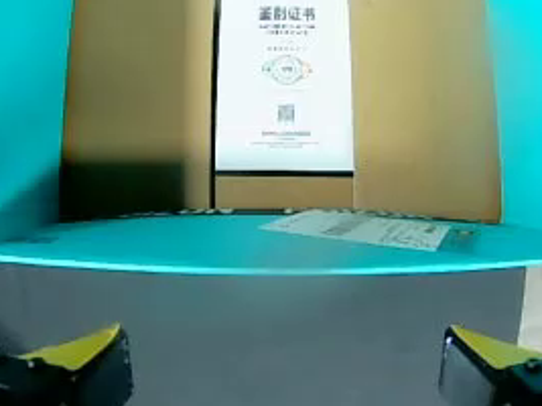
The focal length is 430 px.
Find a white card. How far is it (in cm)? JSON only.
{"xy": [283, 98], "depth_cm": 34.7}
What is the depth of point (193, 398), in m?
0.35
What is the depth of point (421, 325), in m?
0.35
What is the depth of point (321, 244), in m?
0.23
